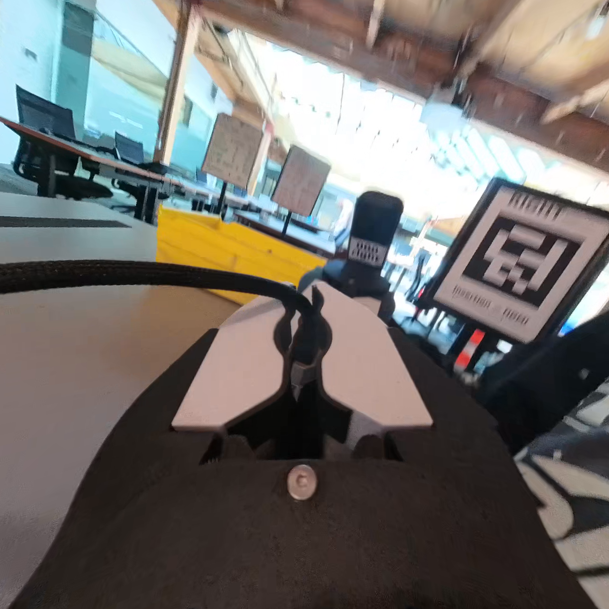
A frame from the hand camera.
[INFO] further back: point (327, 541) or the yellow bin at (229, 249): The yellow bin at (229, 249)
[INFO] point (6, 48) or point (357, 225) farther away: Point (6, 48)
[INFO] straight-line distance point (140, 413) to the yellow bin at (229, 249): 14.3 inches
